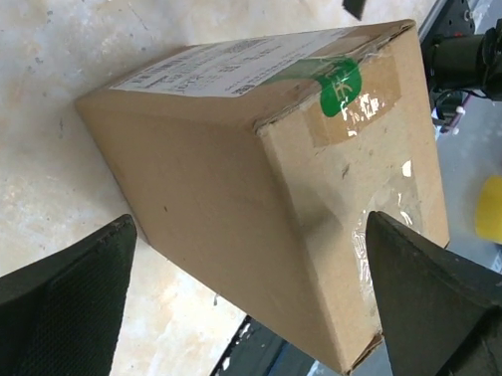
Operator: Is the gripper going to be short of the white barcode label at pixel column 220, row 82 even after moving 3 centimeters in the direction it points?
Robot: yes
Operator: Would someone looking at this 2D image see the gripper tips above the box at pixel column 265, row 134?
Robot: no
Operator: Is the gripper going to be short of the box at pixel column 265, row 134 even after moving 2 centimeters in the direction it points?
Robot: no
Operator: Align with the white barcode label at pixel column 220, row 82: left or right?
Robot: left
